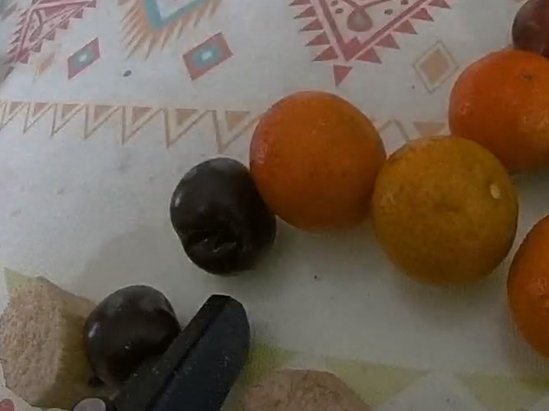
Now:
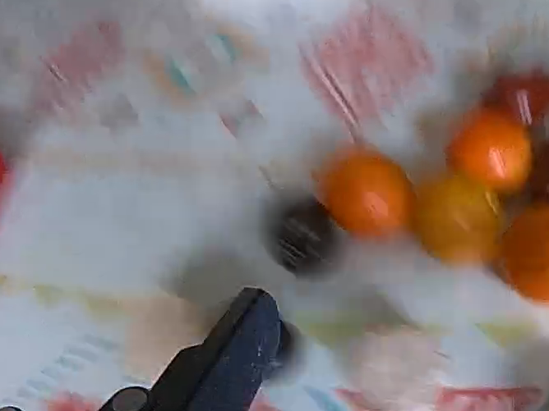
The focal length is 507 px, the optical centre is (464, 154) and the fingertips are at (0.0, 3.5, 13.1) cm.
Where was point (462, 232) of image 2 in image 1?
[434, 234]
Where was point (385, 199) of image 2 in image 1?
[335, 169]
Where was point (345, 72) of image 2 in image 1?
[345, 1]
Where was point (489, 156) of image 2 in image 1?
[503, 112]
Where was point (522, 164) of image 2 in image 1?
out of view
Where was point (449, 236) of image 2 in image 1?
[412, 238]
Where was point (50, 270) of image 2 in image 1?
out of view
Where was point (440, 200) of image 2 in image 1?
[407, 176]
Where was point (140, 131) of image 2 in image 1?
[96, 74]
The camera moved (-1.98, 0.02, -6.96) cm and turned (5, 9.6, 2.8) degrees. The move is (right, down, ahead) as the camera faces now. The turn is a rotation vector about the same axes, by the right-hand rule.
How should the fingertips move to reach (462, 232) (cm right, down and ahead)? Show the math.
Match in image 1: (434, 234)
Lens distortion: small
Corrected for the turn = (434, 234) rotated by (-5, -9.6, -2.8) degrees = (351, 286)
Shift in x = 351 − 462 = -111 px
Pixels from centre = 351 − 464 = -113 px
Depth = (focal length × move right − pixels from centre × move ahead) / shift = (507 × (-1.98) − (-113) × (-6.96)) / (-111) = (-1003.86 − 786.48) / (-111) = -1790.34 / (-111) = 16.1 cm
Right of the camera = (x − centre x) × depth / focal length = (462 − 464) × 16.1 / 507 = -0.1 cm
Down from the camera = (y − centre y) × depth / focal length = (232 − 154) × 16.1 / 507 = 2.5 cm
From the fingertips = (right, down, depth) − fingertips = (-0.1, 2.5, 16.1) − (0.0, 3.5, 13.1) = (-0.1, -1.0, 3.0) cm
Is that point where the fingertips would close? no
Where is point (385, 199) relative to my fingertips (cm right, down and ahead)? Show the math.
Match in image 1: (335, 169)
Lens distortion: small
Corrected for the turn = (335, 169) rotated by (-5, -9.6, -2.8) degrees = (240, 225)
Shift in x = 240 − 385 = -145 px
Pixels from centre = 240 − 464 = -224 px
Depth = (focal length × move right − pixels from centre × move ahead) / shift = (507 × (-1.98) − (-224) × (-6.96)) / (-145) = (-1003.86 − 1559.04) / (-145) = -2562.9 / (-145) = 17.7 cm
Right of the camera = (x − centre x) × depth / focal length = (385 − 464) × 17.7 / 507 = -2.8 cm
Down from the camera = (y − centre y) × depth / focal length = (199 − 154) × 17.7 / 507 = 1.6 cm
From the fingertips = (right, down, depth) − fingertips = (-2.8, 1.6, 17.7) − (0.0, 3.5, 13.1) = (-2.8, -1.9, 4.6) cm
Is that point where the fingertips would close? no
